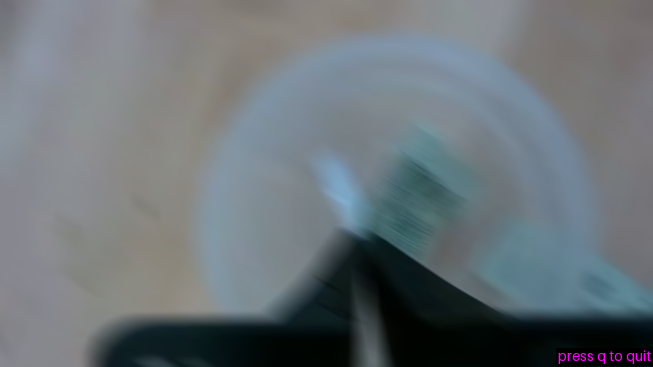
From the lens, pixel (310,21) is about 16.3cm away.
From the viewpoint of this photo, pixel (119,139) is 18.2cm away.
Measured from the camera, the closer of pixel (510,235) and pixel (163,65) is pixel (510,235).
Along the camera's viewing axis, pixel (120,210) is 17.6cm out.
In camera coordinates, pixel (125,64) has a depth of 18.7cm.
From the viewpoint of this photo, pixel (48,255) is 18.3cm away.
